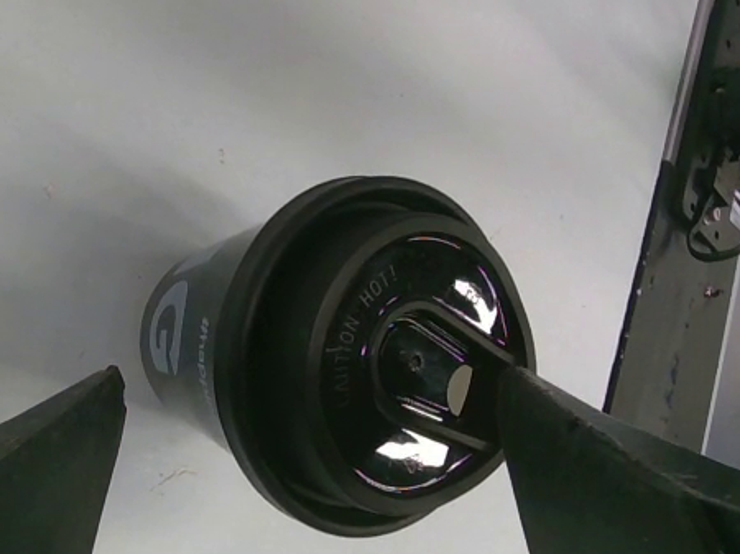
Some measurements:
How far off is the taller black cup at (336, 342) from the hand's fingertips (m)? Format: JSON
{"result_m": 0.019}
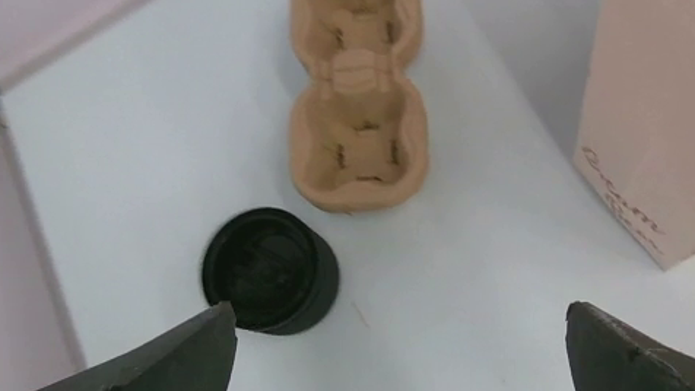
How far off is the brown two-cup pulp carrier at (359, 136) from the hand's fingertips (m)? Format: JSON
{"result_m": 0.341}
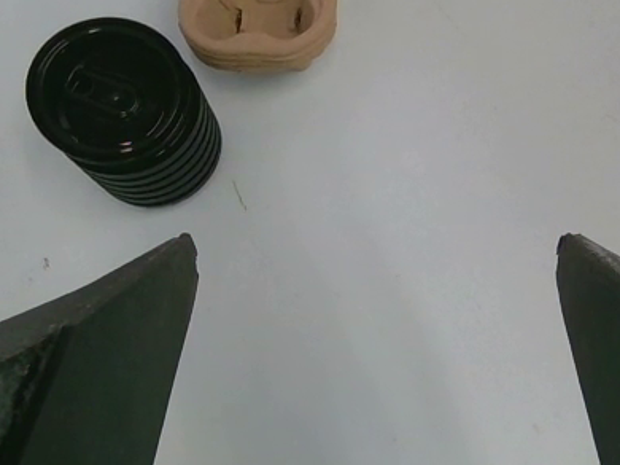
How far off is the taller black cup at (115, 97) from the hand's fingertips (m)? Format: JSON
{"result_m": 0.283}
